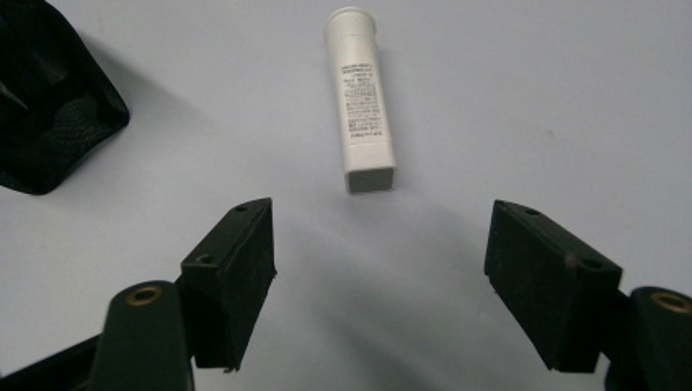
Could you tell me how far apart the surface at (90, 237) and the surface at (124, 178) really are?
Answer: Roughly 2.9 cm
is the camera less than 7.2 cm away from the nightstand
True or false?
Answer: Not in the image
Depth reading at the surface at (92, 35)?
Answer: Roughly 21.2 cm
